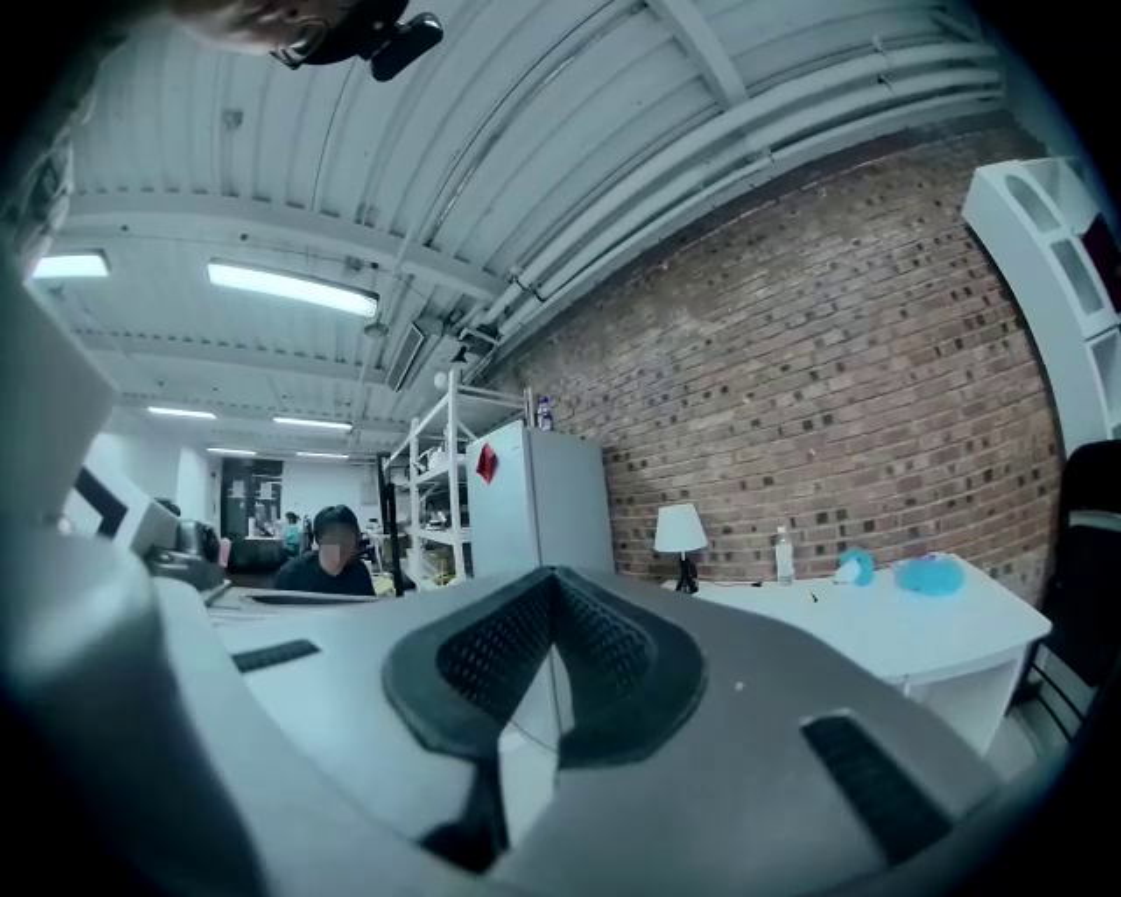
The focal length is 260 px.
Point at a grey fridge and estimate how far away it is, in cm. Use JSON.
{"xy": [538, 512], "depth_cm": 102.8}
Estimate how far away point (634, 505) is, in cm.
130.9
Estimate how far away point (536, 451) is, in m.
1.095
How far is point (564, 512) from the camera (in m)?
1.127
